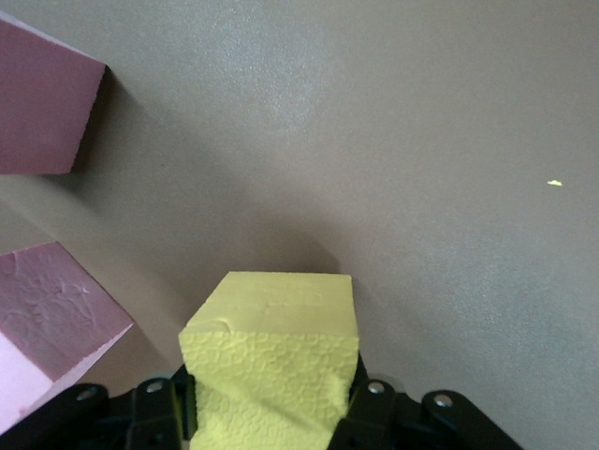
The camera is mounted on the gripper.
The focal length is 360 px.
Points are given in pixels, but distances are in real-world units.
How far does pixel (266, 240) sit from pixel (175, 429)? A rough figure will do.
Approximately 4 inches.
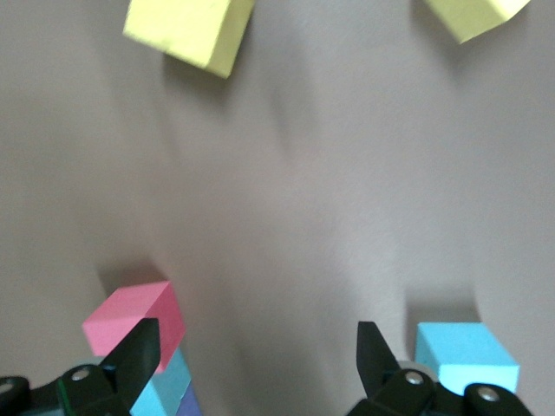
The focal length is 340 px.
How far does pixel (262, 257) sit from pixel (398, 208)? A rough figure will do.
Approximately 5 inches.
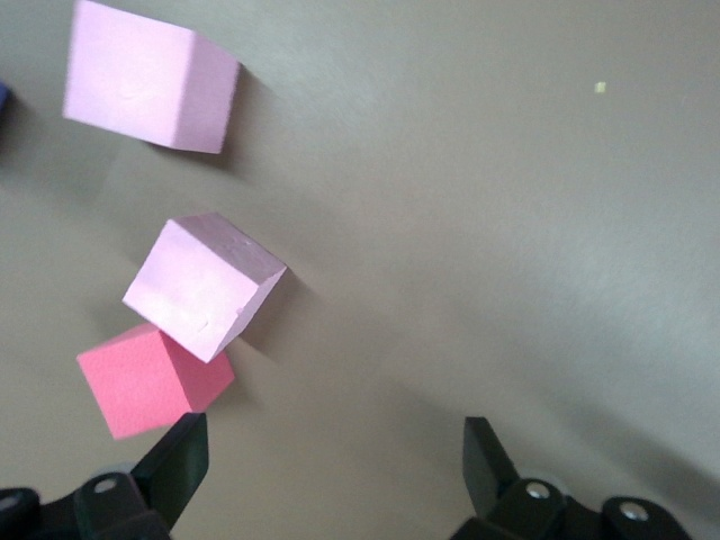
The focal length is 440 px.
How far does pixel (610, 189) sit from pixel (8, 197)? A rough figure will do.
Approximately 16 inches.
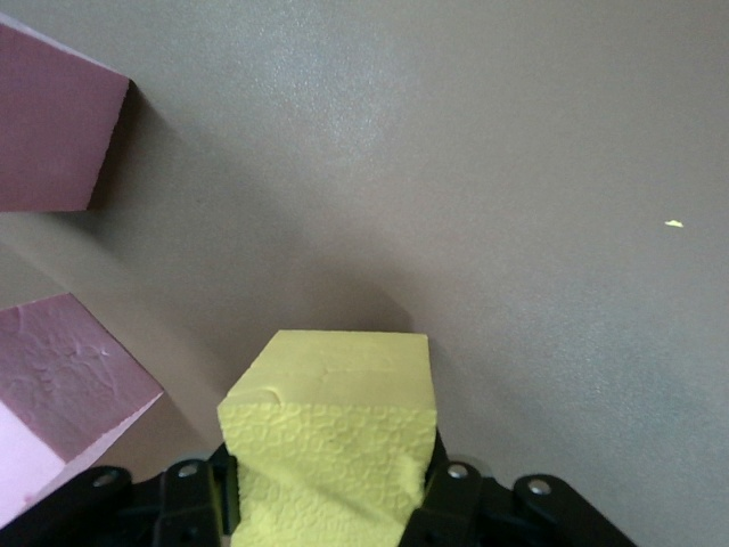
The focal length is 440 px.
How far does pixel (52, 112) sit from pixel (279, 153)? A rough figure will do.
Approximately 3 inches.
